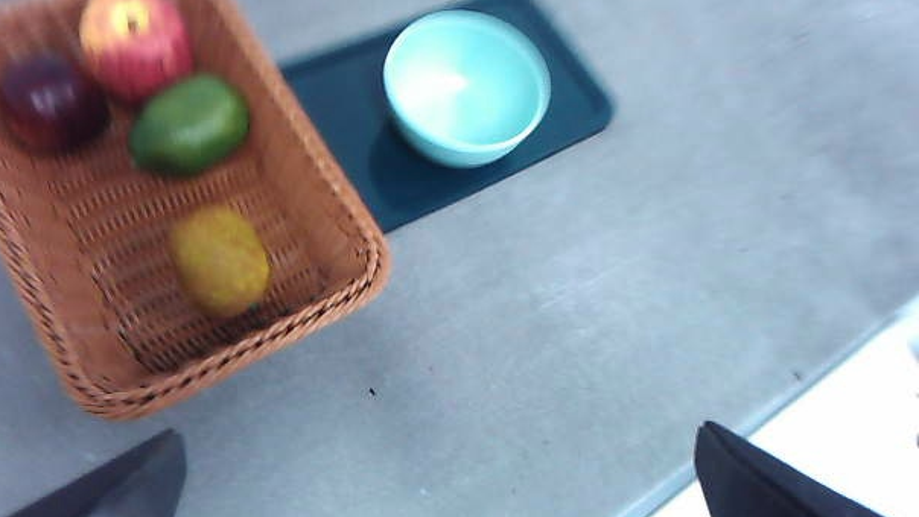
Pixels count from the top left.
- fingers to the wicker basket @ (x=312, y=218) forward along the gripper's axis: 13.5 in
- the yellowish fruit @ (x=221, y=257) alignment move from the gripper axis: Left by 5.3 in; down by 2.4 in
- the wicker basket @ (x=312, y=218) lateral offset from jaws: Left by 3.5 in
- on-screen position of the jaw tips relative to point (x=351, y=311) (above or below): Below
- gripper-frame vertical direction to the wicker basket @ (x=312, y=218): Down
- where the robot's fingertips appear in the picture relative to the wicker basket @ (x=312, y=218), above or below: Below
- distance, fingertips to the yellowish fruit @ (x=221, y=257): 12.7 in
